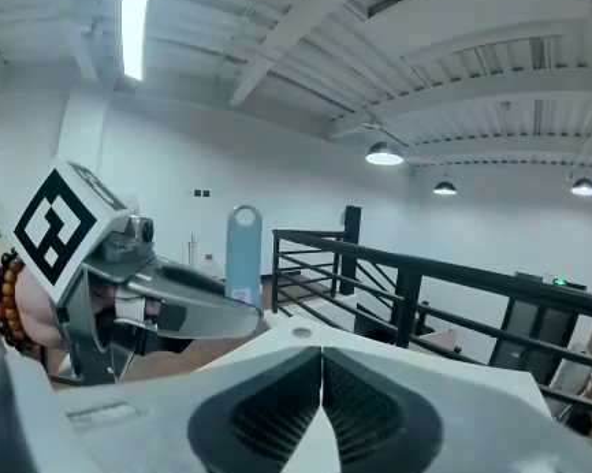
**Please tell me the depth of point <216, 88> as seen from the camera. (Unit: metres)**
Around 2.54 metres.

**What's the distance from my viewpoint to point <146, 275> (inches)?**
Around 6 inches.

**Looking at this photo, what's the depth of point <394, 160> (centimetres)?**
Around 255 centimetres.

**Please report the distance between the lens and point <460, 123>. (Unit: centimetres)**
Around 265 centimetres.

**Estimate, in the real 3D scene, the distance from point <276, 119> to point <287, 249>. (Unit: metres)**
Around 2.10 metres.

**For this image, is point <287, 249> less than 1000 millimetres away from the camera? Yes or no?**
No.

